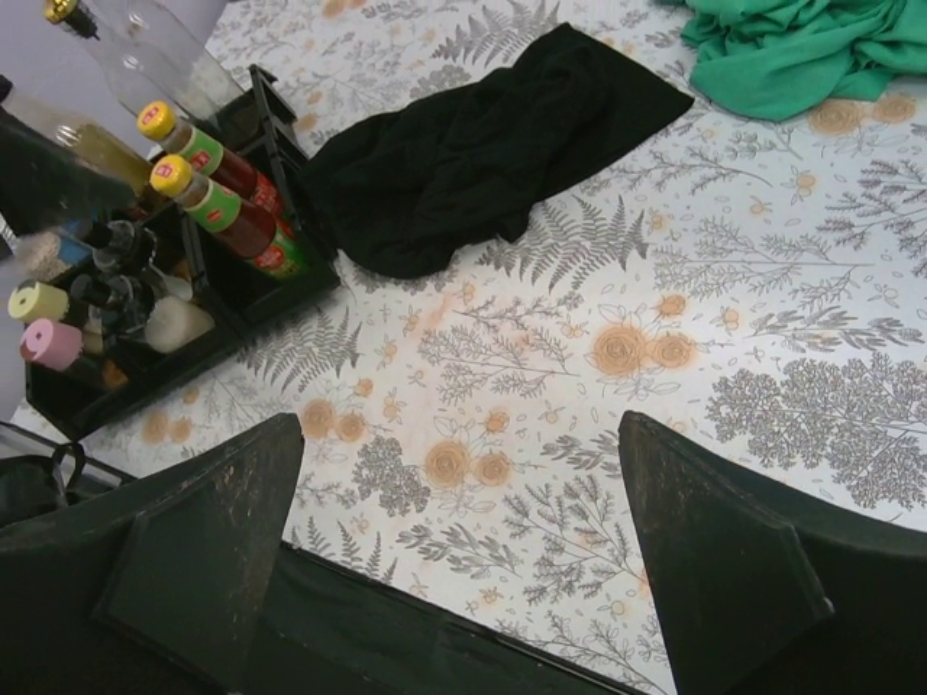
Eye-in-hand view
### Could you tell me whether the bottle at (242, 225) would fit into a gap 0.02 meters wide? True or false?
False.

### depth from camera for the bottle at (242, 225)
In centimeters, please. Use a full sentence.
The distance between the lens and the bottle at (242, 225) is 50.7 centimeters.

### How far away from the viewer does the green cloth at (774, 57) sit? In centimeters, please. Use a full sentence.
The distance from the camera to the green cloth at (774, 57) is 44.4 centimeters.

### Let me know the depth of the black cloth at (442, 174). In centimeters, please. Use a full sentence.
The distance between the lens and the black cloth at (442, 174) is 50.4 centimeters.

